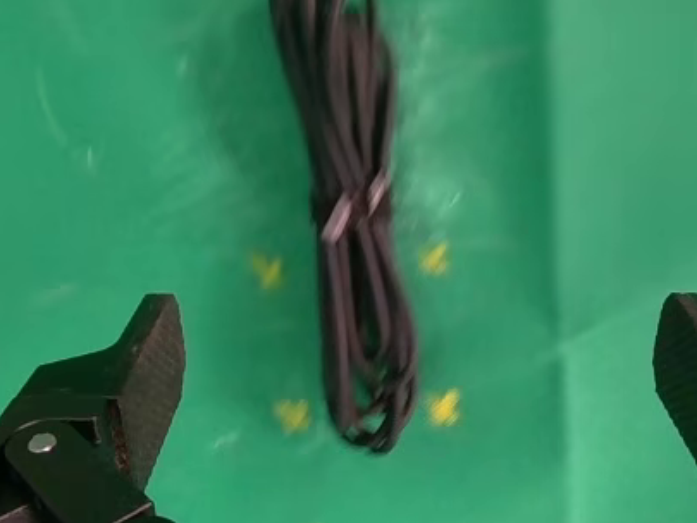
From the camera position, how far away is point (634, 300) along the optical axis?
270 millimetres

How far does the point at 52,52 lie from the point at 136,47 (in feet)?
0.100

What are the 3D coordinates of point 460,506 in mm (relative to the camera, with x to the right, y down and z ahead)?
(45, 99, 297)

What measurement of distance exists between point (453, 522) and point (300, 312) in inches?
4.20

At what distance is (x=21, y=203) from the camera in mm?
283

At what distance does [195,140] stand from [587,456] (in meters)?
0.191

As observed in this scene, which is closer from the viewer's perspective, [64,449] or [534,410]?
[64,449]

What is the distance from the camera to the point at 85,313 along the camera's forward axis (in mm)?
292

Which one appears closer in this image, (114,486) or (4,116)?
(114,486)

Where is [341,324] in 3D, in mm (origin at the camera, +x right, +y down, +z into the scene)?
(-2, 22, 264)

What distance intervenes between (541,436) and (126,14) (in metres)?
0.216

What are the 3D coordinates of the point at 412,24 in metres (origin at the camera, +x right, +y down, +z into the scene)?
(0.022, -0.080, 0.253)

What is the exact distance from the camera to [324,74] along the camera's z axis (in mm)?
241

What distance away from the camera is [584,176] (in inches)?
10.24

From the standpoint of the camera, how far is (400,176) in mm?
266

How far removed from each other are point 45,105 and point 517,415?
0.684 ft

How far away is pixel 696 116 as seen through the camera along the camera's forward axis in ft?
0.825

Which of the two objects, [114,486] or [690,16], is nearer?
[114,486]

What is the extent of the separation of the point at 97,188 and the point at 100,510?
0.204 meters

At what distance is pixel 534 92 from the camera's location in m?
0.255

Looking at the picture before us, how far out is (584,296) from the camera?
27.1 cm
